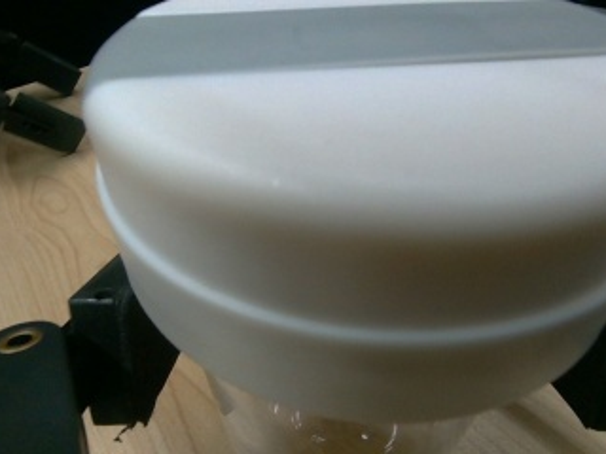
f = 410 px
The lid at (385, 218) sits 3.8 centimetres from the camera.
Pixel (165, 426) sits 13.4 centimetres from the camera.
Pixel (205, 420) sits 13.5 centimetres from the camera.
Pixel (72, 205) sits 22.2 centimetres from the camera.
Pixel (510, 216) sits 3.8 centimetres from the camera.
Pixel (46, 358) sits 5.8 centimetres from the camera.
